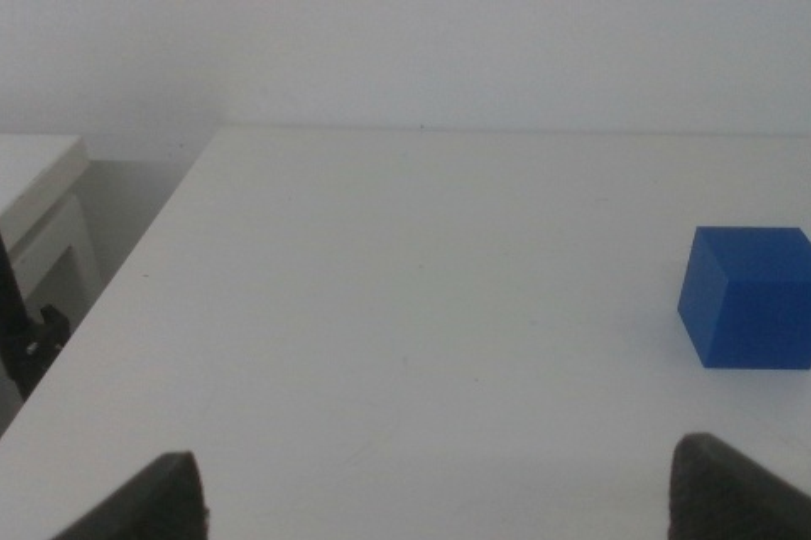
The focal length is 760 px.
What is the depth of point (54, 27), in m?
0.598
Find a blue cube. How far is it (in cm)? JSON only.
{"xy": [762, 280], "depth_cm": 33.3}
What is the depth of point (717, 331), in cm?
35.1
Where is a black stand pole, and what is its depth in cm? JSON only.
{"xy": [31, 343], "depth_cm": 46.2}
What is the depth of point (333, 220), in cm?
49.3
